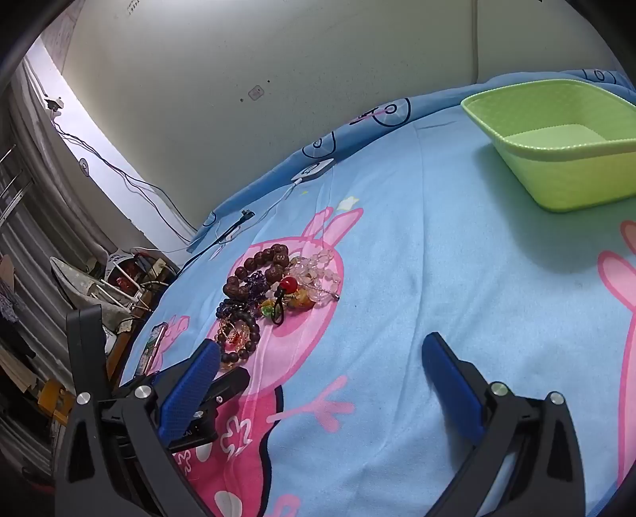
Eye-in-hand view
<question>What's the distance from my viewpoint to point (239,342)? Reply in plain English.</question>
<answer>It's about 21.1 cm away.</answer>
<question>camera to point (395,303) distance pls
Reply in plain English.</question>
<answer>Estimated at 14.2 cm.</answer>
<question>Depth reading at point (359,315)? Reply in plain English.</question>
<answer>Estimated at 15.4 cm.</answer>
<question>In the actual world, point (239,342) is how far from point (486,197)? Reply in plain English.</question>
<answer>Somewhere around 24.2 cm.</answer>
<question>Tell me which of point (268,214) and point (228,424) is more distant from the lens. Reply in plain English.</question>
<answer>Looks like point (268,214).</answer>
